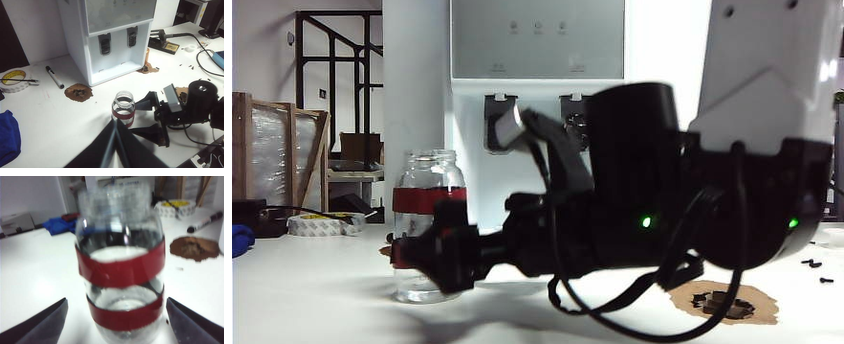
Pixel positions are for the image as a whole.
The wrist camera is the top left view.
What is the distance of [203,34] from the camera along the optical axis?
35.83 inches

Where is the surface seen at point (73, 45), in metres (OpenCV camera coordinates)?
(-0.161, -0.151, 0.611)

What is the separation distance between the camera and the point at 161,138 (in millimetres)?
378

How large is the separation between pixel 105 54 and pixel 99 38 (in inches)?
2.41

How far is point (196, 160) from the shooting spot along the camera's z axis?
0.87m

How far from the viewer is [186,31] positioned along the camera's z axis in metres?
0.94

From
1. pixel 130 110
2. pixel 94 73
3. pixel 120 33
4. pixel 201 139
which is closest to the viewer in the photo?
pixel 130 110

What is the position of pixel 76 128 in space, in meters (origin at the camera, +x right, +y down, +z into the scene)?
(-0.120, 0.135, 0.492)

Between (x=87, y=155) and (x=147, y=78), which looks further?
(x=147, y=78)

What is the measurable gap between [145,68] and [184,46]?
0.29m

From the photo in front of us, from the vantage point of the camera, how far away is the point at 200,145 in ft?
1.48

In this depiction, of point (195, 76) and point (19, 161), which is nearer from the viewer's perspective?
point (19, 161)

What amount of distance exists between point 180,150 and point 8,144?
0.47 m

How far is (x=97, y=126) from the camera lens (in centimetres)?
49.3

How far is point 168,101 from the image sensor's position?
36.8 centimetres

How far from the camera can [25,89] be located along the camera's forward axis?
0.61 meters

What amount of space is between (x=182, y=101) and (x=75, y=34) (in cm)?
42.9

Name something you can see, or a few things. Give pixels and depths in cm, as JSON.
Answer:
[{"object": "gray-black baffle", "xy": [132, 36], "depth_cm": 55.9}]
